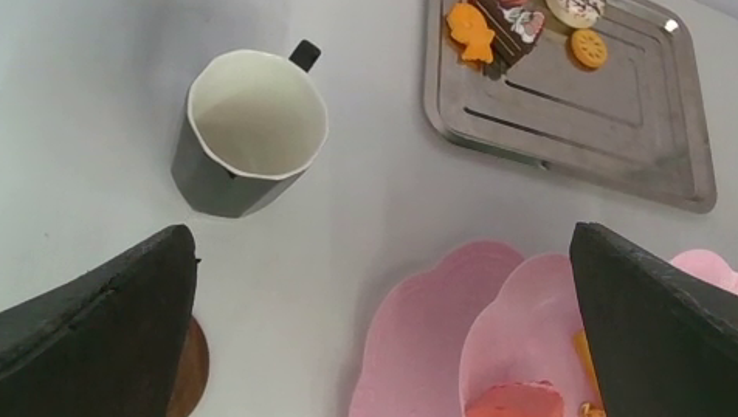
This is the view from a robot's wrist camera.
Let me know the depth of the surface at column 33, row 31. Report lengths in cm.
about 46.2 centimetres
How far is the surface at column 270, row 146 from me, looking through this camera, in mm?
about 457 millimetres
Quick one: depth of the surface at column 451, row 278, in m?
about 0.517 metres
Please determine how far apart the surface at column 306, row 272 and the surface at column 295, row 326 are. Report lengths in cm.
about 4.0 centimetres
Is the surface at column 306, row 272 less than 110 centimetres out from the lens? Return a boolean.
true
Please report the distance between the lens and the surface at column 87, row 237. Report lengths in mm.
about 436 millimetres
